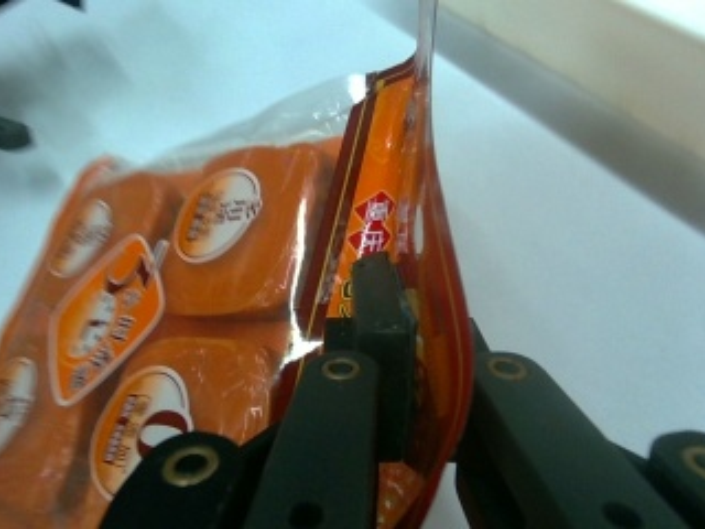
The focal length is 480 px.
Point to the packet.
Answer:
(159,320)

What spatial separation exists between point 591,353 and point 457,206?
0.072 m

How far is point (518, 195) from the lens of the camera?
0.184 m

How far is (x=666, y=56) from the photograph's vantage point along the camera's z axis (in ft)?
0.473

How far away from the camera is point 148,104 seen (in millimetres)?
271

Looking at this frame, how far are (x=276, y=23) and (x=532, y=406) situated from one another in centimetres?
27.1

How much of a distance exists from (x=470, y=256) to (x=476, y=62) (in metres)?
0.100

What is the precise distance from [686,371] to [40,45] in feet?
1.368

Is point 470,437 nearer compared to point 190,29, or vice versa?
point 470,437

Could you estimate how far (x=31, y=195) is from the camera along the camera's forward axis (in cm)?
26.3

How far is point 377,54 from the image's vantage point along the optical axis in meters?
0.240

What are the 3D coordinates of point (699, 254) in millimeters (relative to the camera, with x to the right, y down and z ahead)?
(114, -3, 156)

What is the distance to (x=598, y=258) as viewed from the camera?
0.539 feet

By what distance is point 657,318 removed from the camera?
0.495 ft

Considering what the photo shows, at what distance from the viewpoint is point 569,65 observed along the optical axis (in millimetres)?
188

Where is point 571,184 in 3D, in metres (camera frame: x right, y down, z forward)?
(0.082, -0.030, 0.180)

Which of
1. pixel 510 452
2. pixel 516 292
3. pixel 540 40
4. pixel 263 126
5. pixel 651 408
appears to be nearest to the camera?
pixel 510 452

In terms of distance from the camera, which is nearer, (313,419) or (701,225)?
(313,419)
